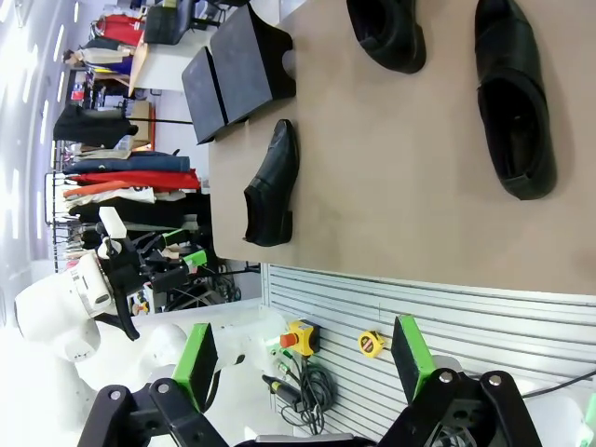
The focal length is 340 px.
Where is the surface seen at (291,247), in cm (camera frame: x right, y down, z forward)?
(-1.2, 4.0, 74.4)

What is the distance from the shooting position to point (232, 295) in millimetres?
3259

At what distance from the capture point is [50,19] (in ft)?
13.268

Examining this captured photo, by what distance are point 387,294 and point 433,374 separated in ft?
2.074

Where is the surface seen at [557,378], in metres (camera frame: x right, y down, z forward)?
(0.420, 0.242, 0.391)

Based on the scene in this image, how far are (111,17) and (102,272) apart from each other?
437.0cm

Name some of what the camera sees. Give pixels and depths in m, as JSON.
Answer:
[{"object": "stand", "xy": [237, 70], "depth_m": 0.729}]

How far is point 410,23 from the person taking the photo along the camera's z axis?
15.80 inches

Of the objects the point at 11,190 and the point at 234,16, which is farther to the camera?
the point at 11,190

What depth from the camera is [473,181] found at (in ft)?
1.312

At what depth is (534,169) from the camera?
25.5 centimetres

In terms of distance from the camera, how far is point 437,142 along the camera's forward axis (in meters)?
0.440

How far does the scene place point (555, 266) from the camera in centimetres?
31.3

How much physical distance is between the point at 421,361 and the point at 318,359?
2.854 feet

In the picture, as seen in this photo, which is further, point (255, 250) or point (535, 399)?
point (255, 250)

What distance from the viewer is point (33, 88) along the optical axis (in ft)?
13.705

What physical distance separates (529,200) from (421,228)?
0.170 m

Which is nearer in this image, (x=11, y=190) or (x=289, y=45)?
(x=289, y=45)
